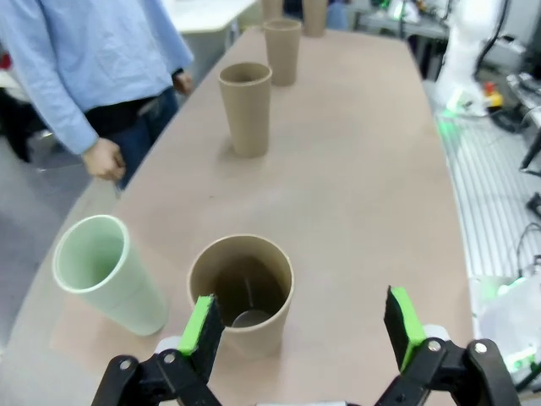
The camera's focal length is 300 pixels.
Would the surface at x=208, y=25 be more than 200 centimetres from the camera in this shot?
no
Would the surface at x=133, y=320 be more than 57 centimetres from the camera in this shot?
no
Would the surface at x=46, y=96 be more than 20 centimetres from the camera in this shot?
yes
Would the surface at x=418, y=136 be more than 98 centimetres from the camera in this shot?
no
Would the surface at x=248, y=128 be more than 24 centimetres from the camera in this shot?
yes
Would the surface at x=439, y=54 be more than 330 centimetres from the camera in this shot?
no
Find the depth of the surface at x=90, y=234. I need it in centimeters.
In this image, the depth of the surface at x=90, y=234 is roughly 28.8 centimetres.
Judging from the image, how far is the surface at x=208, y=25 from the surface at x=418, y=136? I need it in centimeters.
Straight-line distance, the surface at x=208, y=25 to the surface at x=418, y=136: 100.9 centimetres.
